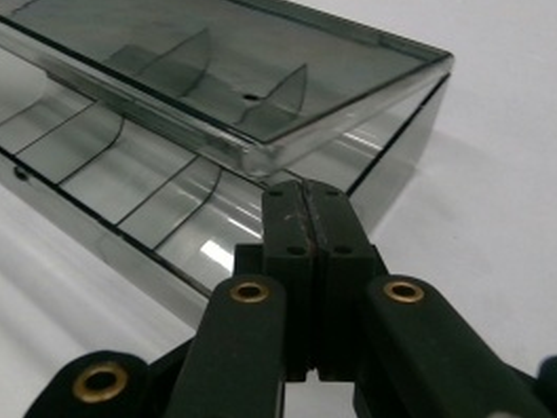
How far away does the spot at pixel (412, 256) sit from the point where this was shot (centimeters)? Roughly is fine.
17 cm
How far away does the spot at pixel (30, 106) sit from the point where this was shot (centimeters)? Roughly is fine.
23 cm
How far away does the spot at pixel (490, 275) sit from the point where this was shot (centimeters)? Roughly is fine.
17 cm
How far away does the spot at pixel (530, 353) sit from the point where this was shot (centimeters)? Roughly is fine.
15 cm
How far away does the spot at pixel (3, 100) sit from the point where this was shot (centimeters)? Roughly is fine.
22 cm
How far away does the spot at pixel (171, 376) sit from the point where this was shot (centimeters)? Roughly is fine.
6 cm
